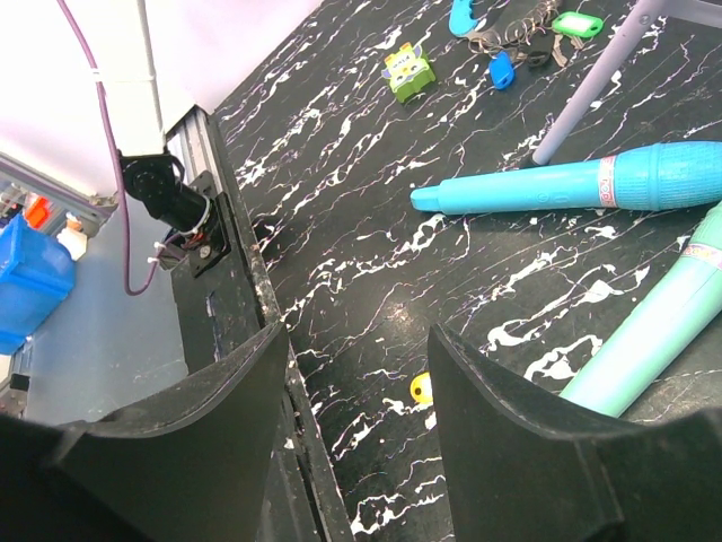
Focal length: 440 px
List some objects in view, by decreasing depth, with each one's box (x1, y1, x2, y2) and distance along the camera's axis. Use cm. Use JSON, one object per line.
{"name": "blue plastic bin", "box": [0, 216, 74, 355], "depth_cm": 78.5}
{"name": "green toy block", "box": [382, 43, 435, 103], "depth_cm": 50.6}
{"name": "bunch of keys", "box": [466, 0, 562, 90], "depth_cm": 46.4}
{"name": "blue key tag", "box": [490, 51, 514, 90], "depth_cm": 44.5}
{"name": "bunch of keys", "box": [514, 12, 604, 68], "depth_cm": 43.3}
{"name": "bunch of keys", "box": [490, 30, 584, 90], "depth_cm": 43.2}
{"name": "green key tag", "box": [552, 11, 604, 38], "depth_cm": 42.3}

